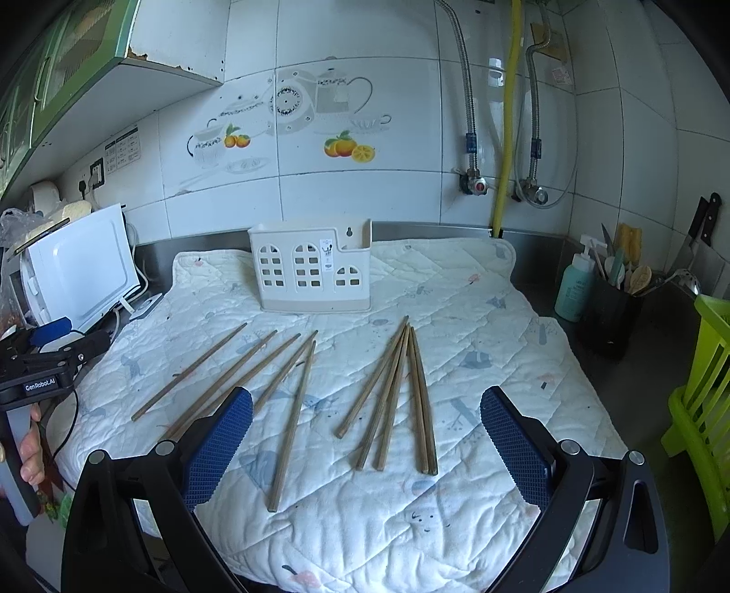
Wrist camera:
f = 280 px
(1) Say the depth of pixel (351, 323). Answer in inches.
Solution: 16.9 inches
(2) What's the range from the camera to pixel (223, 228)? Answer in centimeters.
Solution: 57.8 centimeters
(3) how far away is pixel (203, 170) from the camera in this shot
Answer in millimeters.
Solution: 507 millimeters
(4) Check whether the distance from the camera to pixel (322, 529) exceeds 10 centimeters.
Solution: yes
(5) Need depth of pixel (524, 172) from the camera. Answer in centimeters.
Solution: 45.8 centimeters
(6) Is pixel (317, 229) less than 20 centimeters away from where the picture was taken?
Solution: no
